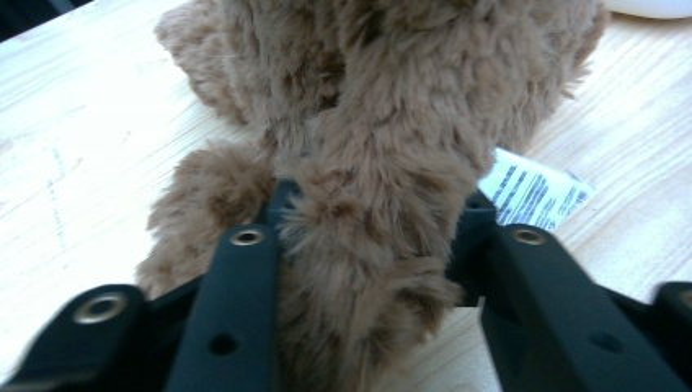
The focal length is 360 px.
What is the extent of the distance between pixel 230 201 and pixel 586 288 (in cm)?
8.7

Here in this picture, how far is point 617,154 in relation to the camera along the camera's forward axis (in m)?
0.156

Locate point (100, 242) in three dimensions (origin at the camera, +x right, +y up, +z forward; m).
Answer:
(-0.125, -0.023, 0.179)

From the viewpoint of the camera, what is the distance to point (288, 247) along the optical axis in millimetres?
77

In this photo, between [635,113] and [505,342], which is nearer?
[505,342]

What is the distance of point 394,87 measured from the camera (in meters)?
0.081

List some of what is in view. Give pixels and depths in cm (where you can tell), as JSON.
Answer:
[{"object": "white label", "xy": [534, 191]}, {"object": "furry limb", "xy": [368, 270], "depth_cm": 7.3}]

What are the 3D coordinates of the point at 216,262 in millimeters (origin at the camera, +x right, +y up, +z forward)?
(-25, -13, 68)

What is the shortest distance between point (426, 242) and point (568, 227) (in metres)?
0.097

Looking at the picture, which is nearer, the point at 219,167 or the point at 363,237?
the point at 363,237

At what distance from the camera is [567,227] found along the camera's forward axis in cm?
14.1

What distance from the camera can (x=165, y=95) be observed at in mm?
241

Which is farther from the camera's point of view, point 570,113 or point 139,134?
point 139,134

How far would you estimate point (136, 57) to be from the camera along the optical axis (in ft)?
0.912

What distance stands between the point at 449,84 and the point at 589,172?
111mm

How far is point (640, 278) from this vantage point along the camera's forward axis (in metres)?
0.126

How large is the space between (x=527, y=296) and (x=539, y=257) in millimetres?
12

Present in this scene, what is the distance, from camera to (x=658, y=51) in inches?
7.34
